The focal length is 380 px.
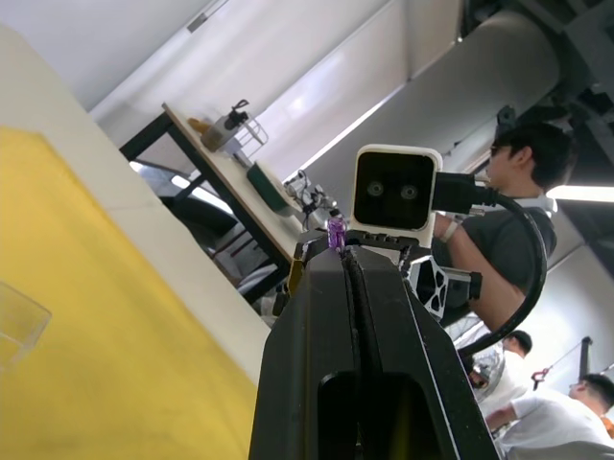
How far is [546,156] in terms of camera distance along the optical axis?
41.56 inches

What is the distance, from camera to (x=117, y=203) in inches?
21.20

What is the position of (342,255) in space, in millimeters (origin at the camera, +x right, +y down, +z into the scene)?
(9, 7, 94)

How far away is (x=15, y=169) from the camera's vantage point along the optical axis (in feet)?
1.209

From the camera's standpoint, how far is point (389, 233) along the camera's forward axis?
0.692 feet

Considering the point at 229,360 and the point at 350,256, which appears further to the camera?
the point at 229,360

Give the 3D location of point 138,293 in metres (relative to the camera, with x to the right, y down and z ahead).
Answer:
(-0.178, 0.070, 0.397)

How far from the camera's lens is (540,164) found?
1063 millimetres

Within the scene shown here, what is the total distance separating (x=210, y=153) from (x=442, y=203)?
1267 millimetres

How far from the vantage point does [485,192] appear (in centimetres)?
20.1

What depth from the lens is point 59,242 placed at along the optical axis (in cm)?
34.6

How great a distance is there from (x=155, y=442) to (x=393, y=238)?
22.4 cm

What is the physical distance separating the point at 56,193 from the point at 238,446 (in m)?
0.318

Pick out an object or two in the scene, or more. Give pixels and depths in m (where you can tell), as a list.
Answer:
- clear cover (17,325)
- small purple fuse (336,231): 0.113 m

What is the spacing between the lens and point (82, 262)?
0.355 meters

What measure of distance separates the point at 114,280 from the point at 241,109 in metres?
1.126

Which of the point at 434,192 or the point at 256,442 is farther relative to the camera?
the point at 434,192

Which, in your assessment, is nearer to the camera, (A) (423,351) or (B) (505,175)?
(A) (423,351)
